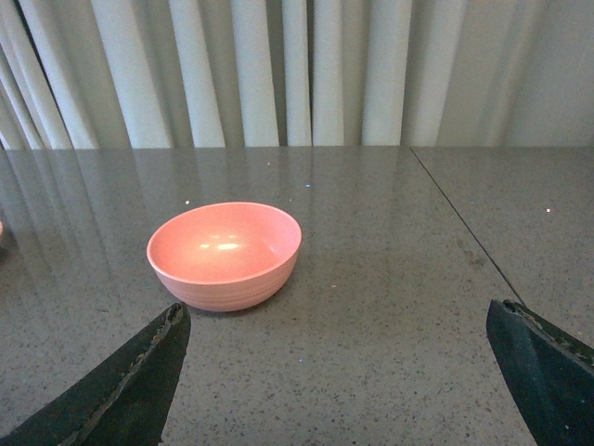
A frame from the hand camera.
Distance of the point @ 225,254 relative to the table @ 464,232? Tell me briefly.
About 27.6 cm apart.
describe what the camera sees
A pink bowl sits on a dark grey speckled surface between two dark gripper fingers, with a pale curtain or pleated panel behind.
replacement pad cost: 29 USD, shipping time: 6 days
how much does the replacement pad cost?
The replacement pad costs 29 USD.
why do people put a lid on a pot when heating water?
A lid traps heat so the water boils faster.
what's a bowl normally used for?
Holding food
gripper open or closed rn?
Open
